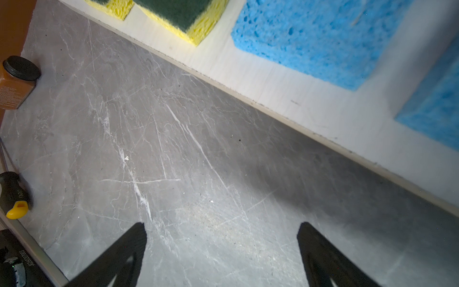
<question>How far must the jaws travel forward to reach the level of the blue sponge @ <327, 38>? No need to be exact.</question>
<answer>About 1 inch.</answer>
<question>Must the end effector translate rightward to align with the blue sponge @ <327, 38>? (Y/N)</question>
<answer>Y</answer>
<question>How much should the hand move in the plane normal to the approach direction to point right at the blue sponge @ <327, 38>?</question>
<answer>Go 0.052 m to the right and 0.093 m up.</answer>
